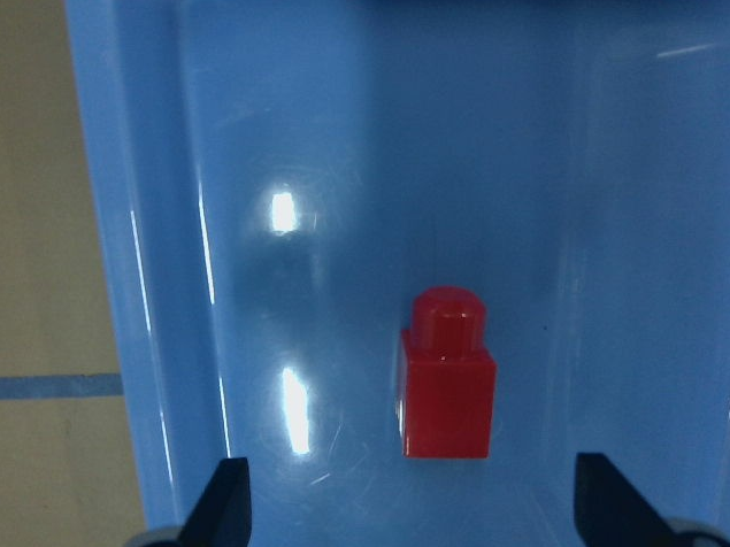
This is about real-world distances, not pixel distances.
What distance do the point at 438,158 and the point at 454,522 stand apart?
0.157 metres

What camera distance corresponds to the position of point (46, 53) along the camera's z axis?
181 millimetres

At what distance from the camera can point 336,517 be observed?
23.1cm

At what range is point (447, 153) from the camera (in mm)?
195

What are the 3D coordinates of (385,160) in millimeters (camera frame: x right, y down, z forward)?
(8, -41, 195)

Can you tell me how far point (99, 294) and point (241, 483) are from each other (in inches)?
4.16

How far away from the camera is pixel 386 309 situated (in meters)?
0.209

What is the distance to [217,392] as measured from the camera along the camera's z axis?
0.213 m

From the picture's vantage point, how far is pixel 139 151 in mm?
169

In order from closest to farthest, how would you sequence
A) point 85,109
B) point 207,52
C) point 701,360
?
point 85,109 < point 207,52 < point 701,360

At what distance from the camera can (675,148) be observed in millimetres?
198

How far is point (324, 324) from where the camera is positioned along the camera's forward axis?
0.687 feet

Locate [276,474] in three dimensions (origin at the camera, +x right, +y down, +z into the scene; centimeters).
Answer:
(-3.7, 8.4, 22.4)

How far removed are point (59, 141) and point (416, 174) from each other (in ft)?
0.419

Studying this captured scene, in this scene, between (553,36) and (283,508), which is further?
(283,508)

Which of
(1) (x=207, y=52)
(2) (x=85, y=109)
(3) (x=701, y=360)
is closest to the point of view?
(2) (x=85, y=109)

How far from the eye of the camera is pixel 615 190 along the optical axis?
20.1 centimetres

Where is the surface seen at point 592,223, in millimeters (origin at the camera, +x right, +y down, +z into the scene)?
(87, -19, 204)

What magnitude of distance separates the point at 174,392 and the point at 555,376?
0.490 feet

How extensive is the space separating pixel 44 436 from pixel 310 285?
127 millimetres

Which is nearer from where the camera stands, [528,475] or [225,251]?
[225,251]

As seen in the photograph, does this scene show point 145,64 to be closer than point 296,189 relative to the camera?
Yes
